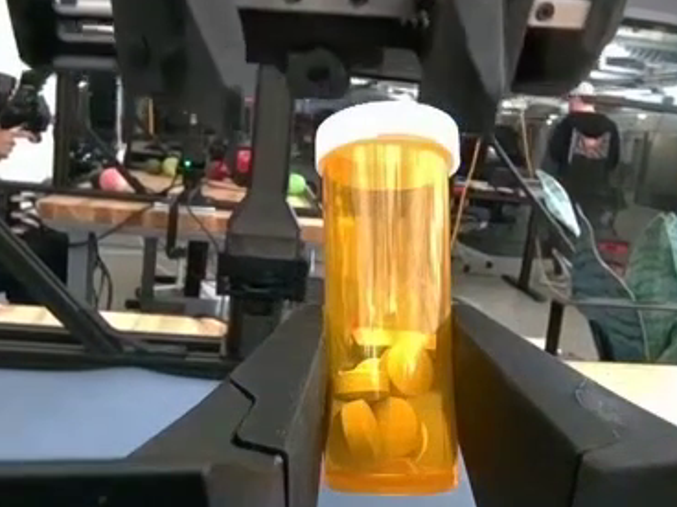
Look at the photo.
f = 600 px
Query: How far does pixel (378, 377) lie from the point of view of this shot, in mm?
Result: 94 millimetres
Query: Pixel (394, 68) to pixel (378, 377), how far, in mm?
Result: 123 millimetres
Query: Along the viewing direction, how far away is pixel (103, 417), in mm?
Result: 490 millimetres
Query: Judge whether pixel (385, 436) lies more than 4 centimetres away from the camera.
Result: yes
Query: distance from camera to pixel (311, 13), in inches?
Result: 7.0 inches
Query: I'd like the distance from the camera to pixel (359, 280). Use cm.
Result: 9.7 centimetres
